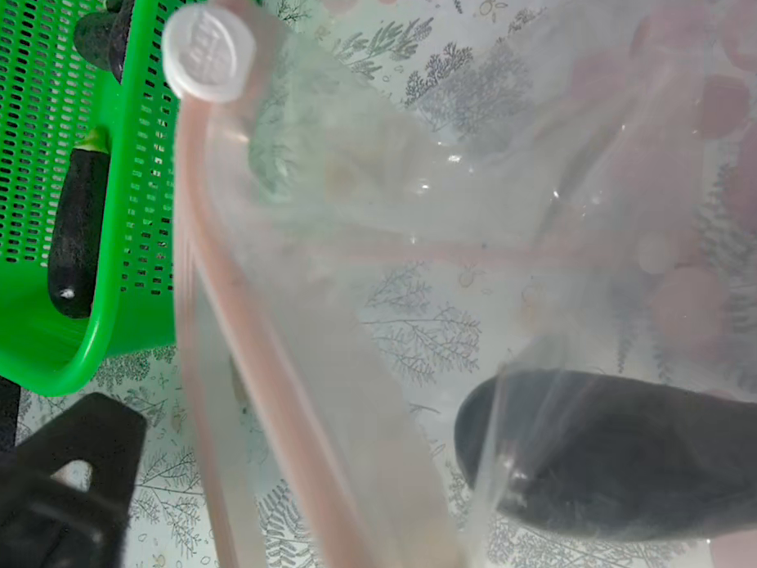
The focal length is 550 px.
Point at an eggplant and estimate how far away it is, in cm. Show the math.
Location: (82, 197)
Endpoints: (67, 316), (87, 137)
Span in the image = √((87 - 67)² + (316 - 137)²) = 180 px
True span ≈ 15.0 cm
Depth = focal length × true span / span in the image = 550 × 15.0 / 180 = 45.8 cm
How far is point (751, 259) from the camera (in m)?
0.226
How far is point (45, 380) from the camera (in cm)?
33.0
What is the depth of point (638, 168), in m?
0.254
